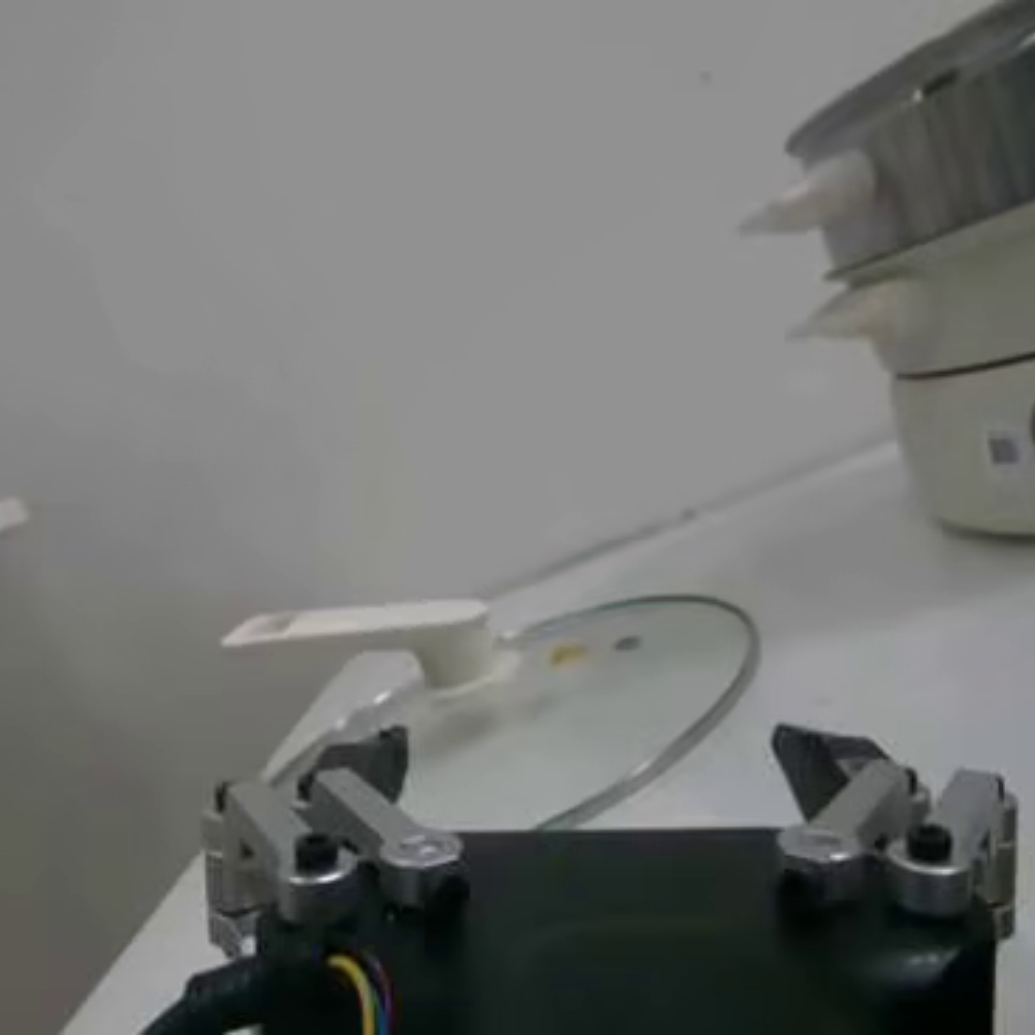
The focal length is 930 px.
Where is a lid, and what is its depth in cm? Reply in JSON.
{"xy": [547, 741], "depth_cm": 42.2}
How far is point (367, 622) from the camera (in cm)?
47.8
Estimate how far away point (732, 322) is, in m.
0.76
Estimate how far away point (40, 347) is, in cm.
80.2
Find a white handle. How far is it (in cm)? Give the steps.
Pixel: (440, 631)
Opposite edges: (223, 645), (496, 645)
Apparent size = 496 - 223 = 273 px
True size ≈ 14.2 cm
Distance from the camera = focal length · true size / apparent size = 930 · 14.2 / 273 = 48.4 cm
